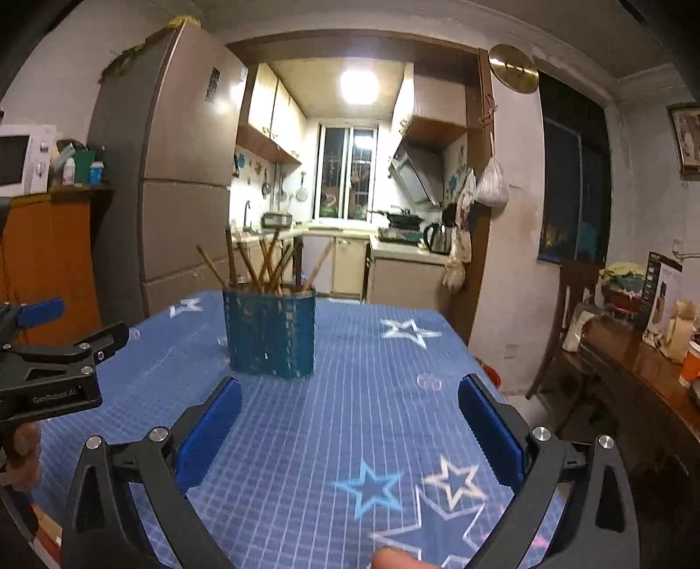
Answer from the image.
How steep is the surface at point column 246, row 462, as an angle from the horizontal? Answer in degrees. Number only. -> 0
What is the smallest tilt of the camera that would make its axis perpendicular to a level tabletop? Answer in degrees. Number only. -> 76
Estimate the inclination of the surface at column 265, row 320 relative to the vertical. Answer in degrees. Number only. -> 0
